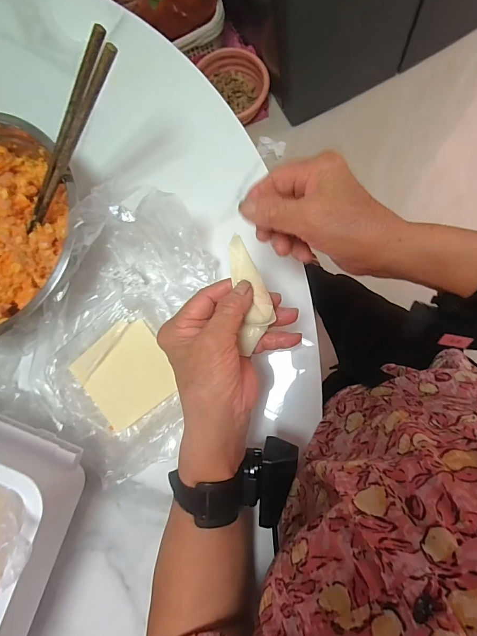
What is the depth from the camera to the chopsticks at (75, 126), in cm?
31.5
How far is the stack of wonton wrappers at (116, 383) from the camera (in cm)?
36.6
